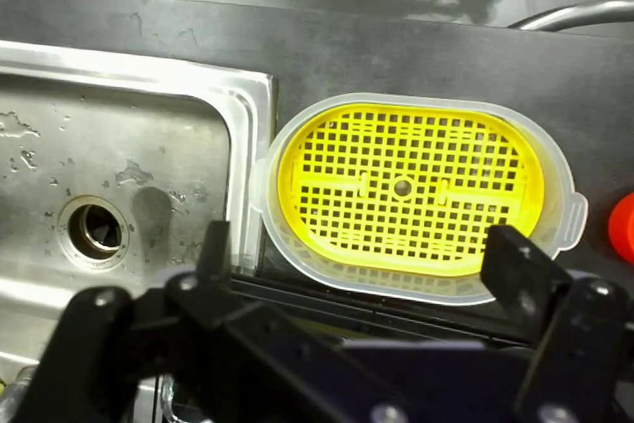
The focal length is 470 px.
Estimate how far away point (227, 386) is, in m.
0.098
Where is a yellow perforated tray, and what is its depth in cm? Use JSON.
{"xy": [405, 177], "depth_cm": 44.3}
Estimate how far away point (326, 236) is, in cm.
47.1
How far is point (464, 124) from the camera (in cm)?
42.2
